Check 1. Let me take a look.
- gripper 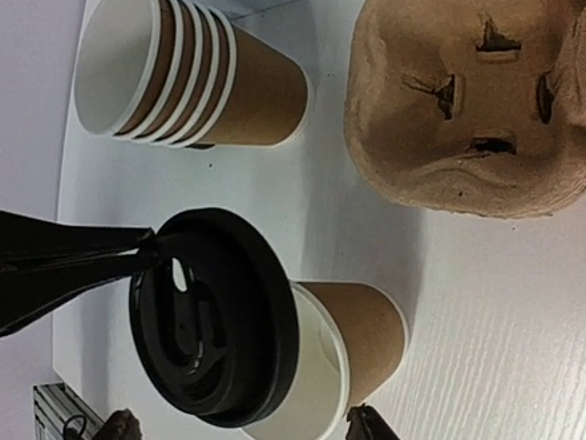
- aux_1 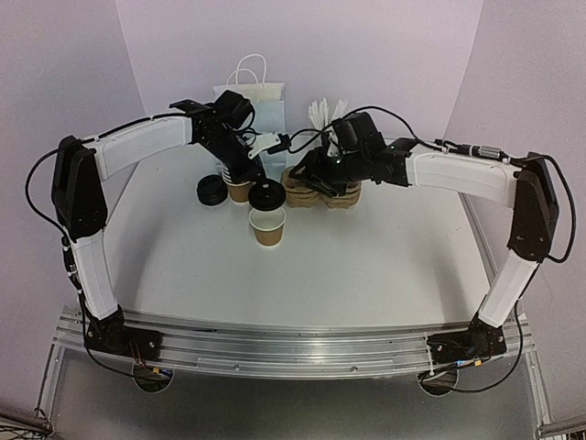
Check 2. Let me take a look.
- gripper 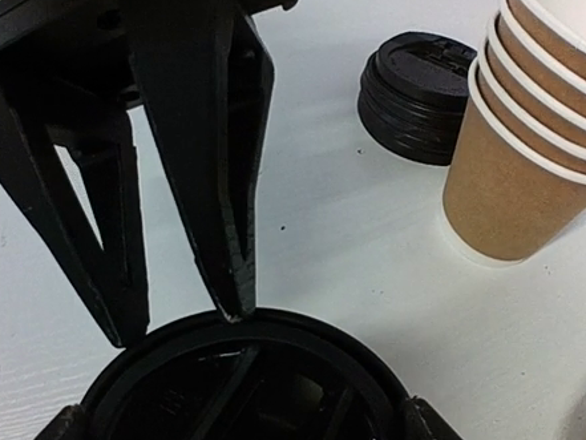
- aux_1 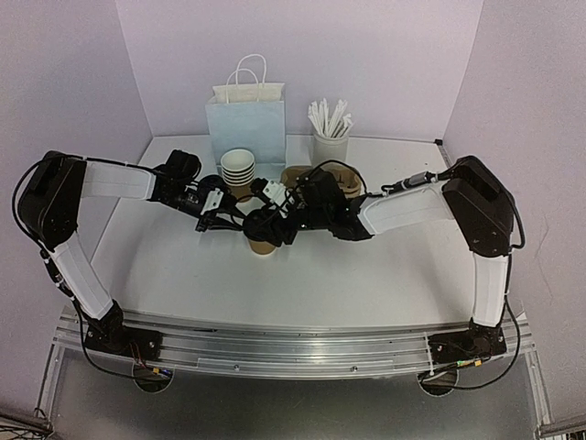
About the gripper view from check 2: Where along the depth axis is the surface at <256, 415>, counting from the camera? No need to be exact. 4 inches
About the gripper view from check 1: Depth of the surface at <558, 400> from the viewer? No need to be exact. 8 inches
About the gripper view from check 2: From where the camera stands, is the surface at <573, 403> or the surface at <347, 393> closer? the surface at <347, 393>
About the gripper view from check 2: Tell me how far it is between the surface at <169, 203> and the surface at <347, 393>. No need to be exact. 7 inches
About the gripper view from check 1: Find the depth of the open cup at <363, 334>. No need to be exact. 8 inches
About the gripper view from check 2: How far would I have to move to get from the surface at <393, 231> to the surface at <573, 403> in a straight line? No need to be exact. 5 inches
